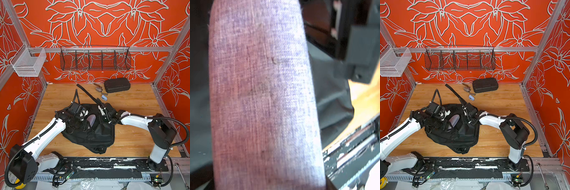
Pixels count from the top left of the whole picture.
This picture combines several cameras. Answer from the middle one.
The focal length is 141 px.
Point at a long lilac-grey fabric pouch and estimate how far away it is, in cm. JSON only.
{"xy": [262, 107], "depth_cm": 7.2}
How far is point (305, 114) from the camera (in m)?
0.07
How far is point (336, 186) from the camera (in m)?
0.33
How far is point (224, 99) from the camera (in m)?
0.08
